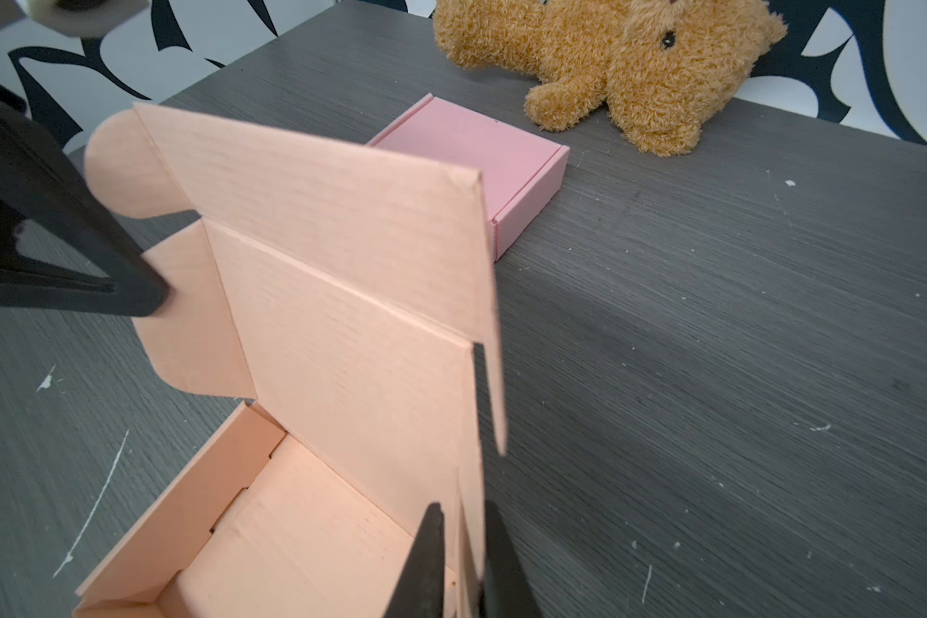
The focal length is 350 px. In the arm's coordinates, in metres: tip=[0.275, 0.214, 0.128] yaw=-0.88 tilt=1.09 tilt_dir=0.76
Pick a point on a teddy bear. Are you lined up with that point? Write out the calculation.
Teddy bear: pixel (654, 57)
Spot straight below the gripper: (458, 519)
Gap right in the picture ≈ 0.163 m
Gap up in the picture ≈ 0.329 m
Picture right, in the arm's axes = (cos(yaw), sin(yaw)) = (cos(-0.88), sin(-0.88)) = (0.637, -0.771)
Picture up, in the arm's axes = (-sin(yaw), cos(yaw)) = (0.771, 0.637)
Move = gap right · picture right + gap up · picture up = 0.163 · (0.637, -0.771) + 0.329 · (0.771, 0.637) = (0.357, 0.084) m
Goal = tip + move = (0.275, 0.214) + (0.357, 0.084) = (0.632, 0.298) m
Distance to move = √(0.357² + 0.084²) = 0.367 m
Lined up (within 0.02 m)? 0.367 ≥ 0.02, so no
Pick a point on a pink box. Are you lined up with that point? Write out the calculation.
Pink box: pixel (444, 132)
Spot straight below the gripper: (458, 519)
Gap right in the picture ≈ -0.021 m
Gap up in the picture ≈ 0.298 m
Picture right, in the arm's axes = (cos(yaw), sin(yaw)) = (cos(-0.88), sin(-0.88)) = (0.637, -0.771)
Picture up, in the arm's axes = (-sin(yaw), cos(yaw)) = (0.771, 0.637)
Move = gap right · picture right + gap up · picture up = -0.021 · (0.637, -0.771) + 0.298 · (0.771, 0.637) = (0.216, 0.206) m
Goal = tip + move = (0.275, 0.214) + (0.216, 0.206) = (0.491, 0.420) m
Distance to move = √(0.216² + 0.206²) = 0.298 m
Lined up (within 0.02 m)? 0.298 ≥ 0.02, so no
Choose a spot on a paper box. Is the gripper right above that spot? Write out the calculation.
Paper box: pixel (329, 309)
Spot straight below the gripper: (458, 519)
Gap right in the picture ≈ -0.042 m
Gap up in the picture ≈ 0.056 m
Picture right, in the arm's axes = (cos(yaw), sin(yaw)) = (cos(-0.88), sin(-0.88)) = (0.637, -0.771)
Picture up, in the arm's axes = (-sin(yaw), cos(yaw)) = (0.771, 0.637)
Move = gap right · picture right + gap up · picture up = -0.042 · (0.637, -0.771) + 0.056 · (0.771, 0.637) = (0.016, 0.068) m
Goal = tip + move = (0.275, 0.214) + (0.016, 0.068) = (0.291, 0.282) m
Distance to move = √(0.016² + 0.068²) = 0.070 m
Lined up (within 0.02 m)? 0.070 ≥ 0.02, so no
